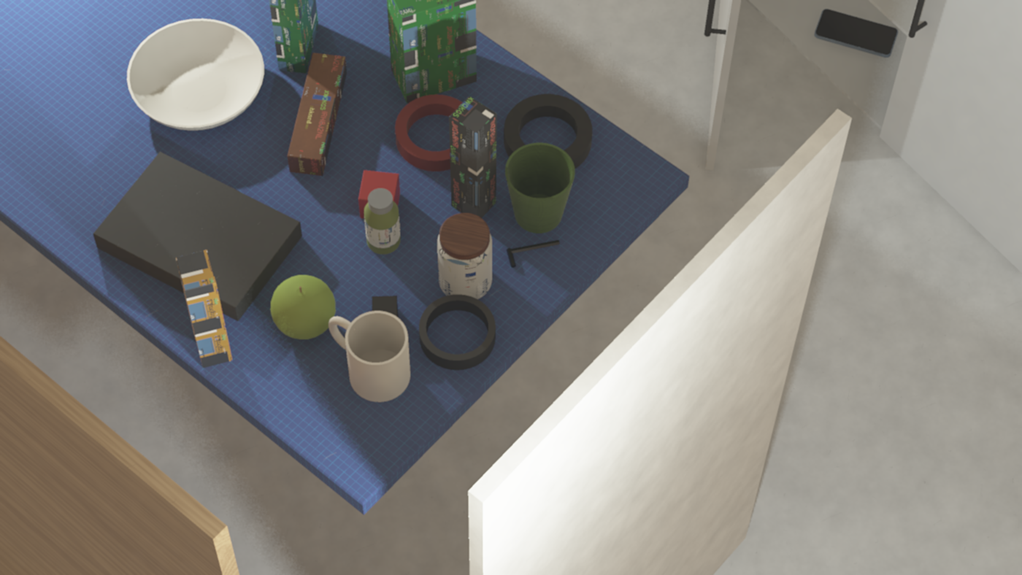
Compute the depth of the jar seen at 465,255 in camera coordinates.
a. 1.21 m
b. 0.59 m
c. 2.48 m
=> c
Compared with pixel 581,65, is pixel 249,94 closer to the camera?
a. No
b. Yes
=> b
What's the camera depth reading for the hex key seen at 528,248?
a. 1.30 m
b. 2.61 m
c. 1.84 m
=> b
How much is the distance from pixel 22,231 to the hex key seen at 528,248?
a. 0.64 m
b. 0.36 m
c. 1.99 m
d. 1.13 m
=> a
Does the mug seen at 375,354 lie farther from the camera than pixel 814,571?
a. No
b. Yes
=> a
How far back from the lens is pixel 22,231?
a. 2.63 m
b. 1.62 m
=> a
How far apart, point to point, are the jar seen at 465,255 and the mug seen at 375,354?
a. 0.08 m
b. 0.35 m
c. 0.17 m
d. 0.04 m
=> c
